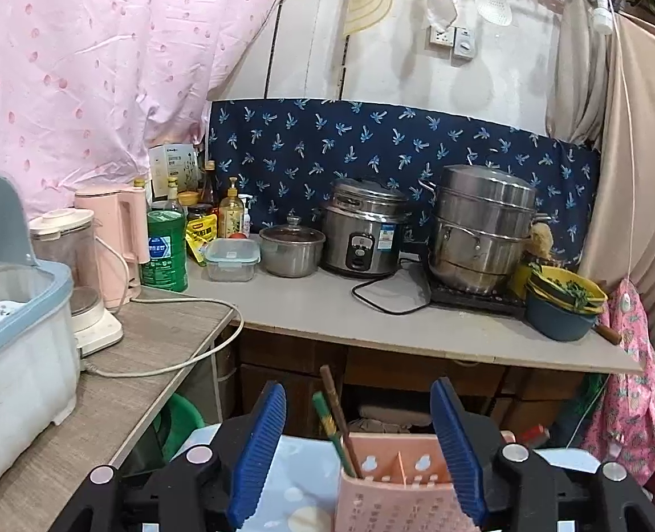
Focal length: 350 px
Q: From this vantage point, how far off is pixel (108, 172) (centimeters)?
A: about 73.8 cm
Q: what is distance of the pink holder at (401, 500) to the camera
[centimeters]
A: about 26.2 cm
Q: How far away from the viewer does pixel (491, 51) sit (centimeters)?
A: about 105.0 cm
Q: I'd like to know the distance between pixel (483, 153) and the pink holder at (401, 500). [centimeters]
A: about 111.5 cm
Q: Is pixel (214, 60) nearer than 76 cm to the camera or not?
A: no
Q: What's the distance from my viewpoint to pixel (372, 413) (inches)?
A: about 44.2 in
